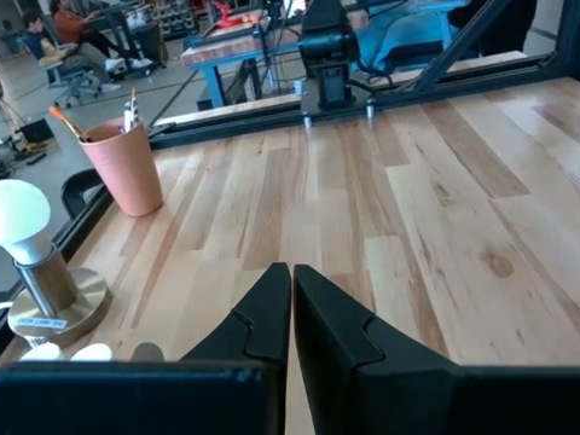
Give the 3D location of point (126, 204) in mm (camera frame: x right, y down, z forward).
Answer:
(-227, -18, 525)

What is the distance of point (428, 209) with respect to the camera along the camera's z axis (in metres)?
0.437

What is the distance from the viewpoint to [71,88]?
4.565m

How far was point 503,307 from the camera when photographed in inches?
12.46

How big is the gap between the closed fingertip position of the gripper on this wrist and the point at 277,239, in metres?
0.331

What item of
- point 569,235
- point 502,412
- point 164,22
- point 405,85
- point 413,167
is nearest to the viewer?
point 502,412

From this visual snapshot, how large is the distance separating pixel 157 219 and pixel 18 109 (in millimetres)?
4998

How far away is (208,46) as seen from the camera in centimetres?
161.0

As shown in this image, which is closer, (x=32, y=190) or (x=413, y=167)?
(x=32, y=190)

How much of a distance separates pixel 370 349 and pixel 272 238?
0.383 m

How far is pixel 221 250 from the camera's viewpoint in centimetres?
44.1

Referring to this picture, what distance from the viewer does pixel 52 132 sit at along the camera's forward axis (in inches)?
154.81

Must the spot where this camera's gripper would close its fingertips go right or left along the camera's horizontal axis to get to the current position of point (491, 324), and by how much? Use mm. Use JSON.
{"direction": "right", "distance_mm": 150}

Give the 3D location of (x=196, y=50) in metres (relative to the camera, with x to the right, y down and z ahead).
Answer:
(-0.389, -0.692, 1.590)

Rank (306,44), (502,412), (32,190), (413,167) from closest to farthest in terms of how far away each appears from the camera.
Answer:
1. (502,412)
2. (32,190)
3. (413,167)
4. (306,44)

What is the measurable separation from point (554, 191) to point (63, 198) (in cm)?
64.7

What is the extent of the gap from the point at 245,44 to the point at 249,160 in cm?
110.0

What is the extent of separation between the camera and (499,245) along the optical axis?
14.68 inches

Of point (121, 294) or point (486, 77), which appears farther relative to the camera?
point (486, 77)

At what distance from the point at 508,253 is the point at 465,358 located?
0.407 feet

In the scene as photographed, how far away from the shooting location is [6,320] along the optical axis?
0.373m

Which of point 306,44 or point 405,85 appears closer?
point 306,44

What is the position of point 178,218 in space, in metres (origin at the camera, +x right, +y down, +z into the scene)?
(-0.151, 0.001, 0.517)

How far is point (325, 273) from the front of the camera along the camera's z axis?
0.382m

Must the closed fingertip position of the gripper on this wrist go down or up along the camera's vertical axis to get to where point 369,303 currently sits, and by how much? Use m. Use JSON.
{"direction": "down", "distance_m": 0.054}

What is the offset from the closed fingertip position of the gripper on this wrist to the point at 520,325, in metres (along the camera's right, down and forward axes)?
(0.168, 0.060, 0.191)

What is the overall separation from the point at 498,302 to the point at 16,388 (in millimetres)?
347
